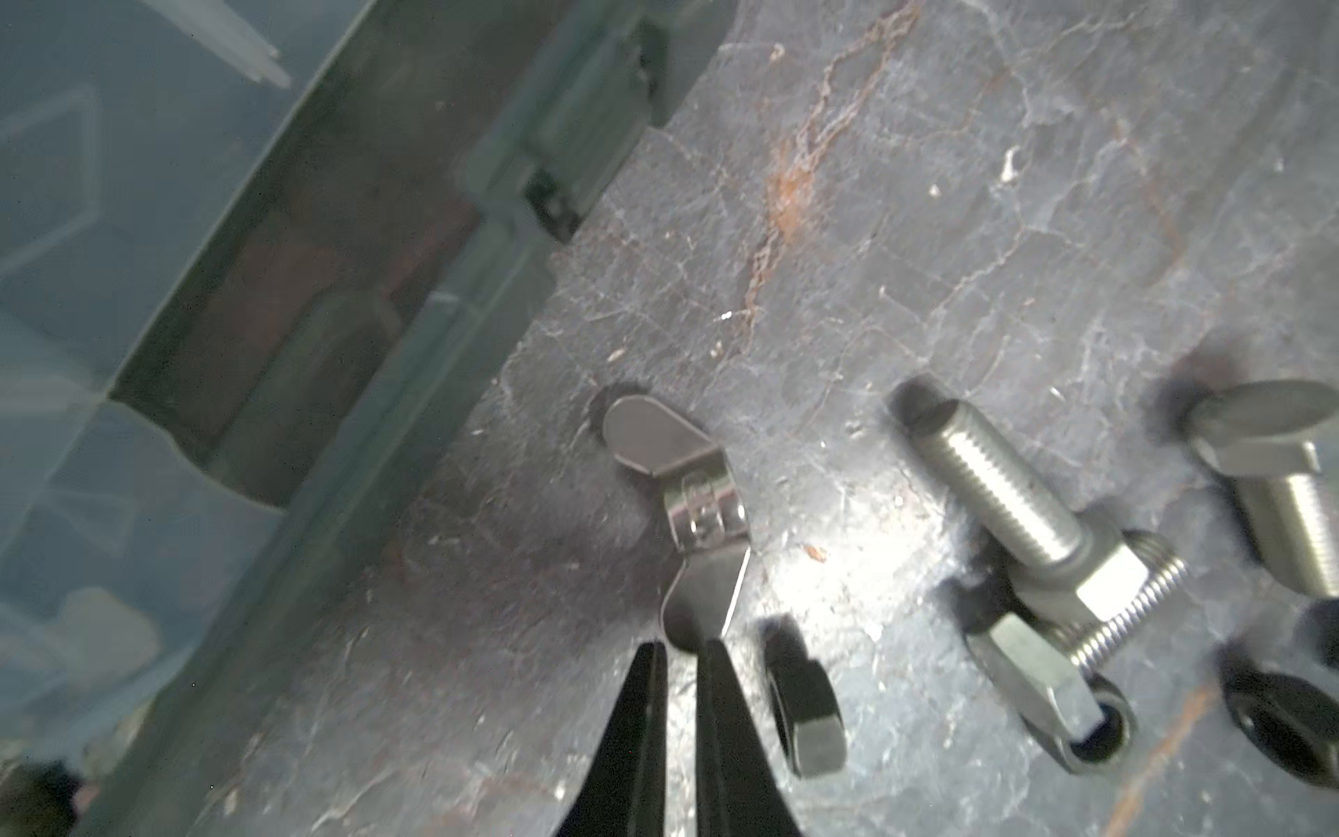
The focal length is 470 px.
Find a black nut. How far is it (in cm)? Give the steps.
Pixel: (806, 710)
Edge pixels: (777, 724), (838, 708)
Apparent size = √((838 − 777)² + (724 − 708)²) = 63 px
Physical size ≈ 1.4 cm
Depth = focal length × physical size / apparent size = 470 × 1.4 / 63 = 10.4 cm
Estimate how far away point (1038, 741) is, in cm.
12.4
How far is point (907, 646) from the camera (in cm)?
12.1
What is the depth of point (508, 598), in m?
0.114
